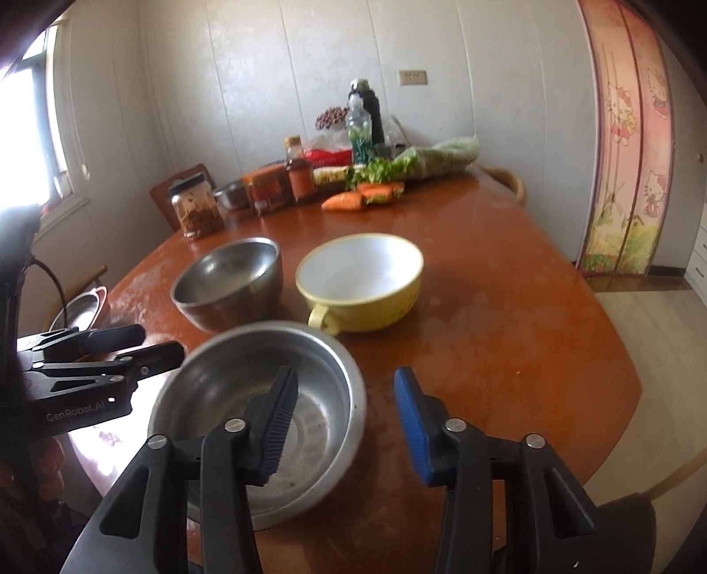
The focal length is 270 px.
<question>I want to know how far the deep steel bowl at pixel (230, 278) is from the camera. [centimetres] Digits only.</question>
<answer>27.6</answer>
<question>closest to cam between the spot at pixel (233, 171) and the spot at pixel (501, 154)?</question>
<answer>spot at pixel (501, 154)</answer>
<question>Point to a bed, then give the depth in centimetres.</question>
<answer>Not in view.</answer>
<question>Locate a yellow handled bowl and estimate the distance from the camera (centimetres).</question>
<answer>(363, 283), 27.6cm</answer>
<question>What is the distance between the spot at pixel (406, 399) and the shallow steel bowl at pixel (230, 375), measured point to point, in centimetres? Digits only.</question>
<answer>14.9</answer>
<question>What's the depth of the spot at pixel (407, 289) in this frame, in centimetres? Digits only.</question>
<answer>20.1</answer>
